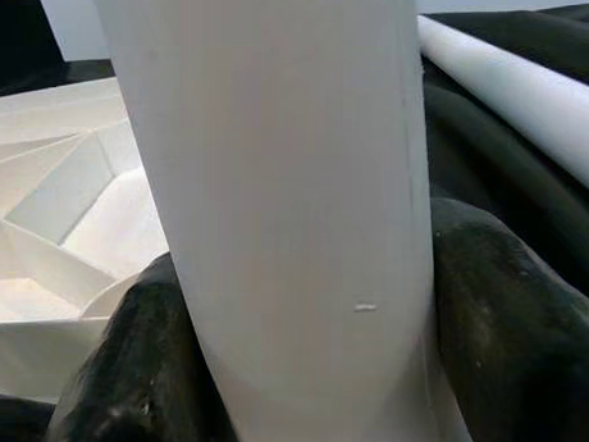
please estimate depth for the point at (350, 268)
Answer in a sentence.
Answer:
From where the picture was taken, the point at (350, 268) is about 6.1 cm away.
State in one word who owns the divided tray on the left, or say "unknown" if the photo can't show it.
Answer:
Unknown
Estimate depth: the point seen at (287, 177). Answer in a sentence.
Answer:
The distance from the camera to the point seen at (287, 177) is 5.6 cm.
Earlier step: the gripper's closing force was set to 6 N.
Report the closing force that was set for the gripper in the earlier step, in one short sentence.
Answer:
The gripper's closing force was set to 6 N.
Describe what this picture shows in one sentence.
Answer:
A large, smooth white object stands between two dark gripper fingers, with a white divided tray on the left and a long white rod-like object on black fabric at the right.
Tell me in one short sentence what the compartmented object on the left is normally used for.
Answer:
It is normally used to hold and separate items.
